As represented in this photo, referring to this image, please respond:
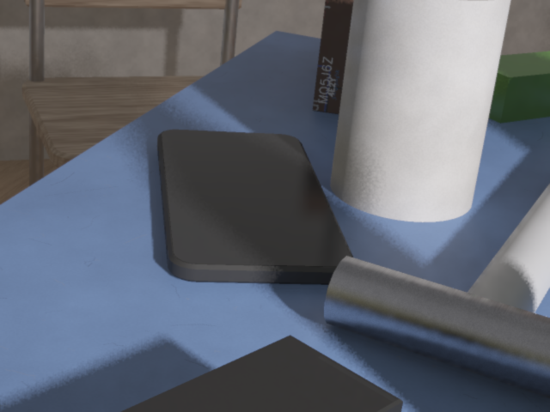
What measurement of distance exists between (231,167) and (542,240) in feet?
0.52

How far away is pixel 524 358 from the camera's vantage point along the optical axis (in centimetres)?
34.1

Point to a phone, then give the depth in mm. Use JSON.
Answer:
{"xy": [245, 209], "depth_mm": 453}

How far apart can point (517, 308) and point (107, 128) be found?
1.43m

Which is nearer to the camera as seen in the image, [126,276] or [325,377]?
[325,377]

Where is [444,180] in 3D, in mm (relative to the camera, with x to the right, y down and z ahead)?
(79, -12, 475)

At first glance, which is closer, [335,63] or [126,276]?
[126,276]

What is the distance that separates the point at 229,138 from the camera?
536 millimetres

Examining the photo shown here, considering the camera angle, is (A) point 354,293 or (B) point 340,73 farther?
(B) point 340,73

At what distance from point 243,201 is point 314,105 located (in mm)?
171

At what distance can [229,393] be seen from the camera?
0.875ft

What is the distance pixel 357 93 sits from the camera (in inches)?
18.61

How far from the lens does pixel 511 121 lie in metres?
0.64

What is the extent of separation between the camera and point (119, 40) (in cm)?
272.7

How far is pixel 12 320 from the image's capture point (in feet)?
1.19

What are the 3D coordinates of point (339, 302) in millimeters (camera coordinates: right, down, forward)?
(23, 35, 367)

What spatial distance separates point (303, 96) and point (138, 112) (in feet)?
3.96

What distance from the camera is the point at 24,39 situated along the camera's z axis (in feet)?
8.65
